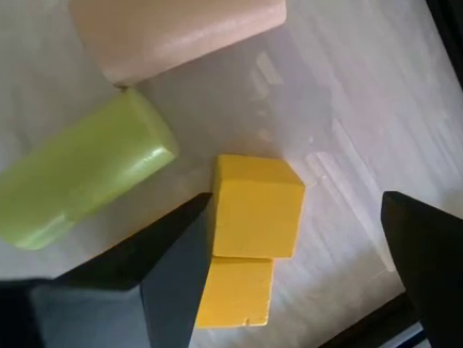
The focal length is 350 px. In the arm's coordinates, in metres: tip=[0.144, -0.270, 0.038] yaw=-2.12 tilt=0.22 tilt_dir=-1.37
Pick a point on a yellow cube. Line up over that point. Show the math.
Yellow cube: at (256, 206)
Going straight down, the gripper lands at: (285, 198)
Offset right in the image ≈ -0.011 m
Offset up in the image ≈ -0.002 m
Image right, in the arm's axes = (cos(yaw), sin(yaw)) = (cos(-2.12), sin(-2.12)) = (-0.522, -0.853)
Image up, in the arm's axes = (-sin(yaw), cos(yaw)) = (0.853, -0.522)
Move = offset right × image right + offset up × image up = -0.011 × (-0.522, -0.853) + (-0.002) × (0.853, -0.522) = (0.004, 0.010) m
New position = tip + move = (0.144, -0.270) + (0.004, 0.010) = (0.148, -0.260) m
Length of the move = √(0.004² + 0.010²) = 0.011 m
Already lined up (within 0.02 m)? 0.011 < 0.02, so yes
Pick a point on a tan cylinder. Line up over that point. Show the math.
Tan cylinder: at (175, 17)
Going straight down, the gripper lands at: (285, 198)
Offset right in the image ≈ -0.036 m
Offset up in the image ≈ 0.060 m
Image right, in the arm's axes = (cos(yaw), sin(yaw)) = (cos(-2.12), sin(-2.12)) = (-0.522, -0.853)
Image up, in the arm's axes = (-sin(yaw), cos(yaw)) = (0.853, -0.522)
Move = offset right × image right + offset up × image up = -0.036 × (-0.522, -0.853) + 0.060 × (0.853, -0.522) = (0.070, -0.001) m
New position = tip + move = (0.144, -0.270) + (0.070, -0.001) = (0.214, -0.271) m
Length of the move = √(0.070² + (-0.001)²) = 0.070 m
Already lined up (within 0.02 m)? 0.070 ≥ 0.02, so no
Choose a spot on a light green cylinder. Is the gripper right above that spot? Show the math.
Light green cylinder: at (74, 186)
Going straight down, the gripper lands at: (285, 198)
Offset right in the image ≈ -0.070 m
Offset up in the image ≈ 0.007 m
Image right, in the arm's axes = (cos(yaw), sin(yaw)) = (cos(-2.12), sin(-2.12)) = (-0.522, -0.853)
Image up, in the arm's axes = (-sin(yaw), cos(yaw)) = (0.853, -0.522)
Move = offset right × image right + offset up × image up = -0.070 × (-0.522, -0.853) + 0.007 × (0.853, -0.522) = (0.043, 0.056) m
New position = tip + move = (0.144, -0.270) + (0.043, 0.056) = (0.187, -0.214) m
Length of the move = √(0.043² + 0.056²) = 0.071 m
Lined up (within 0.02 m)? 0.071 ≥ 0.02, so no
